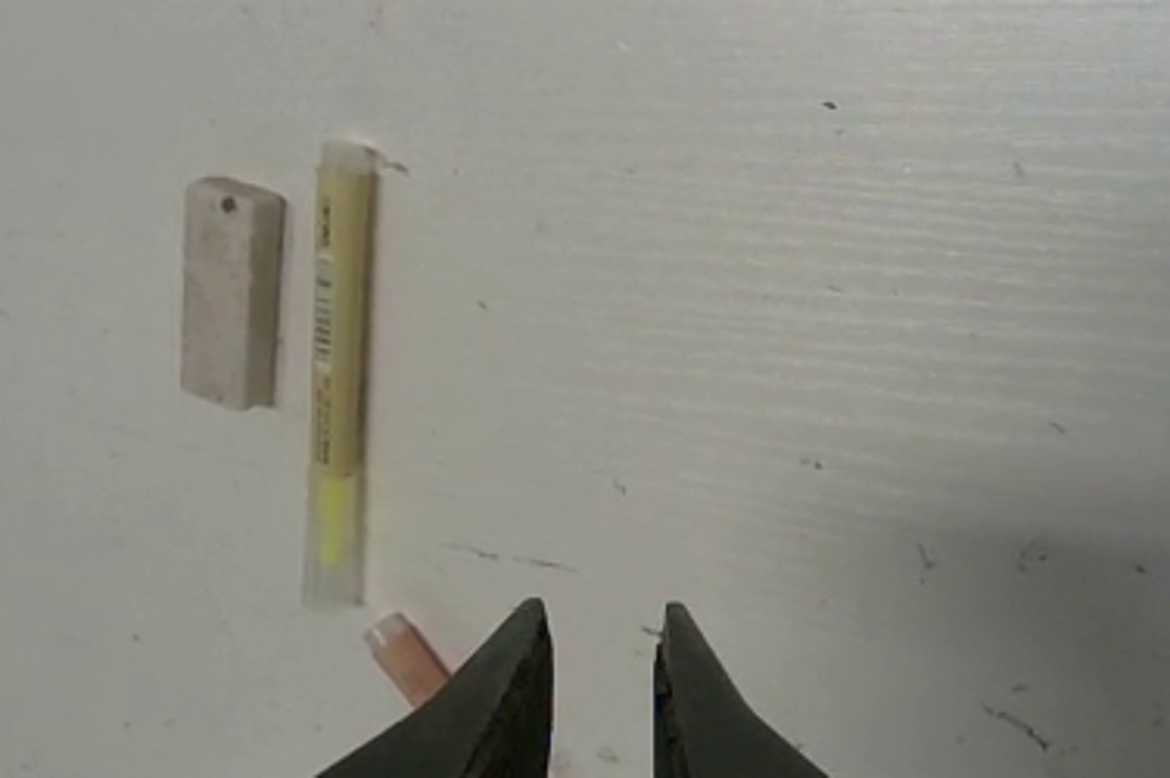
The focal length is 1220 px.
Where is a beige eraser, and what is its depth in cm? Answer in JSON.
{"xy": [234, 222], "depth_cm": 28.6}
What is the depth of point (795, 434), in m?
0.26
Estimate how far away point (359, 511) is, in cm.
31.3
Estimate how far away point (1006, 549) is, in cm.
24.7
